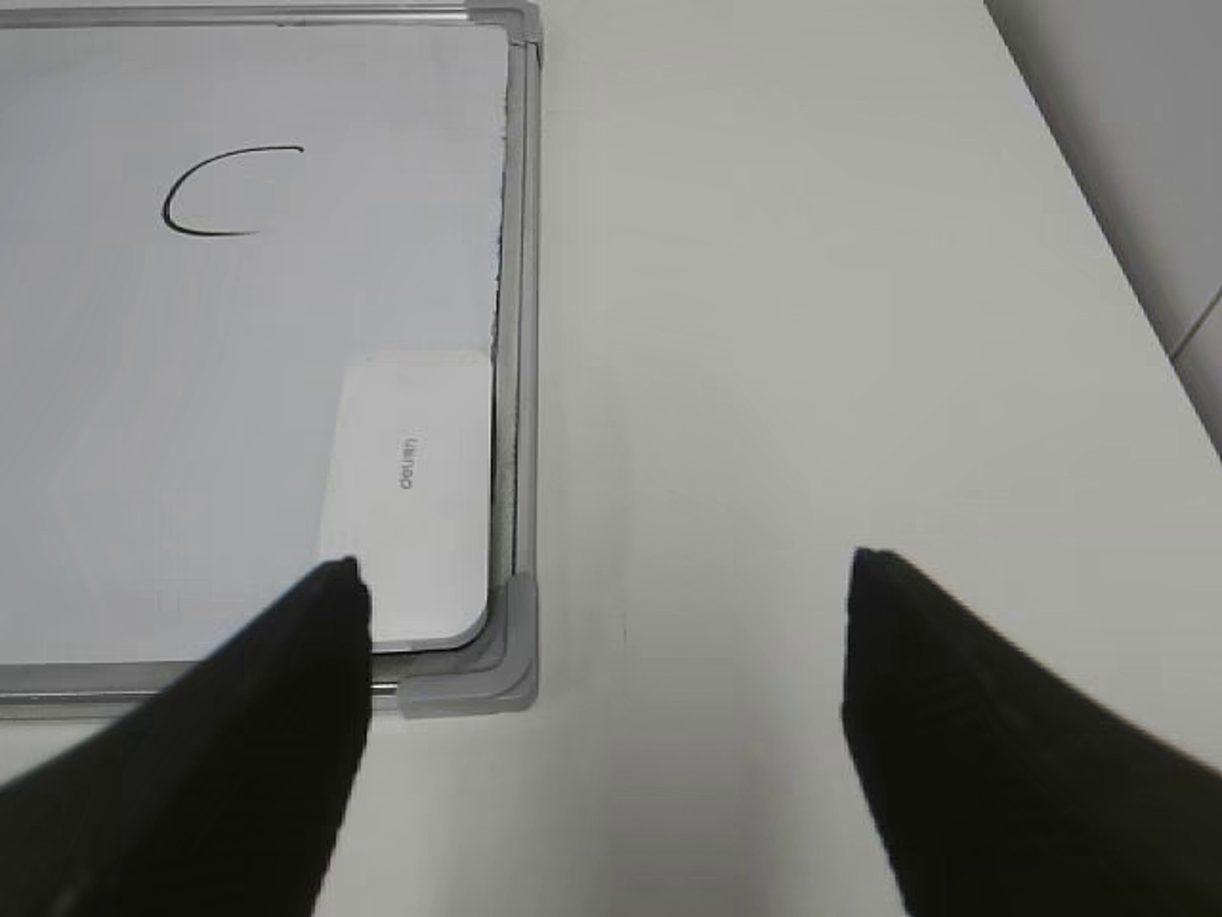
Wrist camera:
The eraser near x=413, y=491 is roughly 0.066 m across.
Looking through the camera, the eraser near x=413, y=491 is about 0.359 m away.
